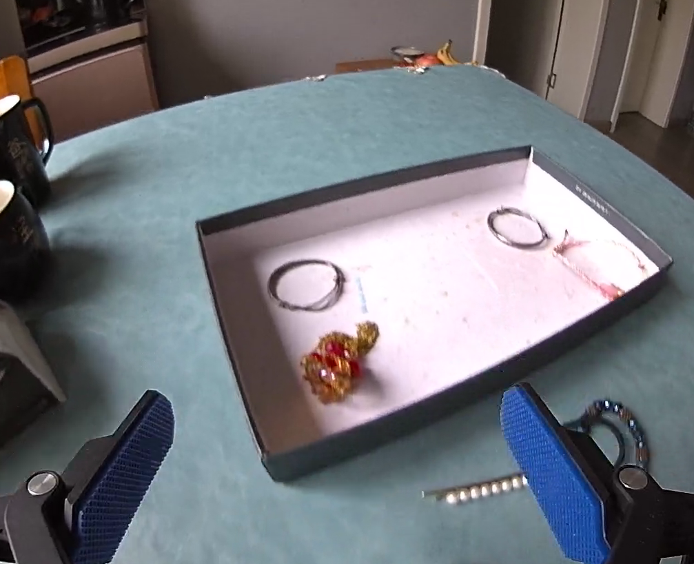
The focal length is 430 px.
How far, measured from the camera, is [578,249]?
12.00 inches

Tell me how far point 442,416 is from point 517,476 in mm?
51

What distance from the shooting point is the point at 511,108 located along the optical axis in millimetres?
515

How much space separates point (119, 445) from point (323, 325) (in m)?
0.180

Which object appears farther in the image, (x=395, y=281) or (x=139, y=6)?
(x=139, y=6)

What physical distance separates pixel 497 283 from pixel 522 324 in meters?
0.037

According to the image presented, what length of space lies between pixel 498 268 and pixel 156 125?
1.454 feet

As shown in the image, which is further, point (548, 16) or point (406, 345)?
point (548, 16)

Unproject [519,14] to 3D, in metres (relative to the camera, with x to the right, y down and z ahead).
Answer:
(0.993, -1.521, 1.925)

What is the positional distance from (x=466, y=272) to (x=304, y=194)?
123mm

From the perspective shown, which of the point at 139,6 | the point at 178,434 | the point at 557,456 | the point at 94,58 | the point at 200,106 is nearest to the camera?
the point at 557,456

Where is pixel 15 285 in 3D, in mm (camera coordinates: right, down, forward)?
(-249, 3, 248)

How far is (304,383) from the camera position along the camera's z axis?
0.226 meters

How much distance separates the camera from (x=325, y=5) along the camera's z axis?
125.9cm

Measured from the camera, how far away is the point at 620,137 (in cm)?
222.9

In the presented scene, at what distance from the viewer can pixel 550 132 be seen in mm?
465

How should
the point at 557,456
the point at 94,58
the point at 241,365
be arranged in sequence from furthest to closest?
the point at 94,58 > the point at 241,365 > the point at 557,456

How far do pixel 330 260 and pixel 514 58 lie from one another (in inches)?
97.31

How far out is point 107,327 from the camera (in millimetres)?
254

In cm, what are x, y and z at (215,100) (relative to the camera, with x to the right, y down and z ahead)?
(-18.1, -25.0, 52.8)

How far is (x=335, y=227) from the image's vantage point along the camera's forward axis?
12.40 inches

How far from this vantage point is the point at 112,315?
0.856 feet
